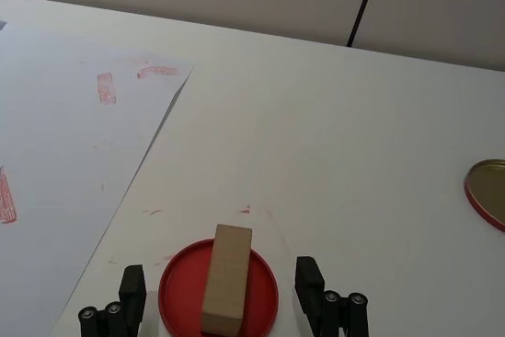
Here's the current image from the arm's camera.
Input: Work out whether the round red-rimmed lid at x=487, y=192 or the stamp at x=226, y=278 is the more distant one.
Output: The round red-rimmed lid is more distant.
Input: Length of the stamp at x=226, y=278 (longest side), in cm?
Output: I'd say 5.1 cm.
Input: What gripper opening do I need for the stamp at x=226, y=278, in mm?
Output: 17 mm wide.
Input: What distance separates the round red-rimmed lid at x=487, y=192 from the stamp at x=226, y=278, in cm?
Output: 20.4 cm
